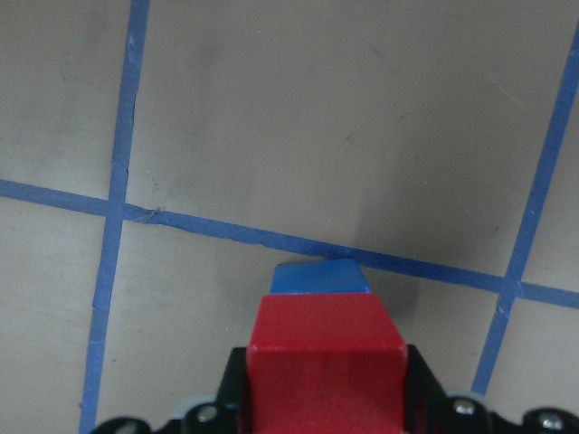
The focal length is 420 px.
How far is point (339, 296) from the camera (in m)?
0.166
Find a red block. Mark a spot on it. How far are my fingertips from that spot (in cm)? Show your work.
Where the fingertips would meet: at (323, 371), depth ~ 16.0 cm
Red block: at (327, 353), depth ~ 12.4 cm
Ahead = object depth - fingertip depth = 12.4 - 16.0 = -3.6 cm
Right of the fingertips ~ -0.1 cm
Down from the fingertips ~ -1.9 cm
Straight-line distance = sqrt(ahead**2 + right**2 + down**2) = sqrt((-3.6)**2 + (-0.1)**2 + (-1.9)**2) = 4.1 cm
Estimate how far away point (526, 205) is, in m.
0.241
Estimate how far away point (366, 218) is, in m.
0.243
